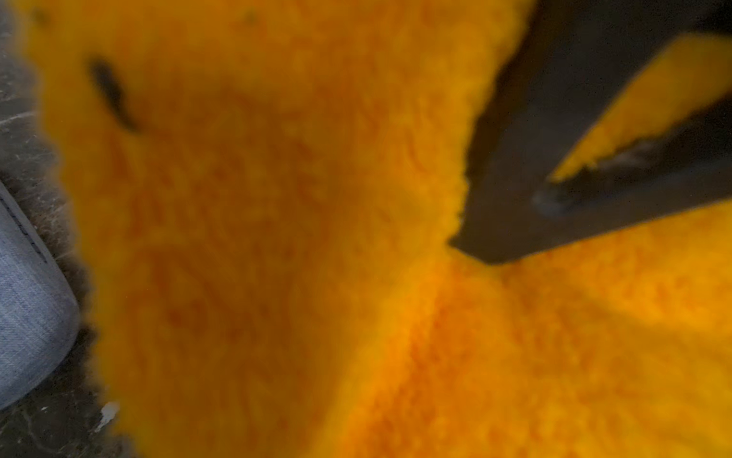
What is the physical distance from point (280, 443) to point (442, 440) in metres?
0.016

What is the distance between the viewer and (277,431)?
2.7 centimetres

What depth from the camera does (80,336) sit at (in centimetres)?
15.8

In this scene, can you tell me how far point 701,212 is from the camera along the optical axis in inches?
1.98

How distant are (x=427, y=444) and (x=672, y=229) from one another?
1.94 inches

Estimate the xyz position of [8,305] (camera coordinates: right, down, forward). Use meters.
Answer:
(-0.151, 0.030, 0.129)

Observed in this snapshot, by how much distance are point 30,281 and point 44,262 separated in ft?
0.055

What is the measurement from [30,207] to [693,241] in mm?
282

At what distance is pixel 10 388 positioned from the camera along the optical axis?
0.409 feet

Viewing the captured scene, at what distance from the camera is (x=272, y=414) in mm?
27

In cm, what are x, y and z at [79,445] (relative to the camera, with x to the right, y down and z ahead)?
(-13.3, 9.4, 13.9)

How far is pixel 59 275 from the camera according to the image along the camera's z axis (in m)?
0.152

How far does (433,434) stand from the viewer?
0.032 metres

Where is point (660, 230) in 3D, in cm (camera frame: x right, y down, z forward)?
(4.5, 0.0, 5.1)

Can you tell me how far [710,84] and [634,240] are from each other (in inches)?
0.82

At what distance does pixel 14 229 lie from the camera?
149 millimetres

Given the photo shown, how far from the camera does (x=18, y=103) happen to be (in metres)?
0.214

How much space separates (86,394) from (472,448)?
195mm
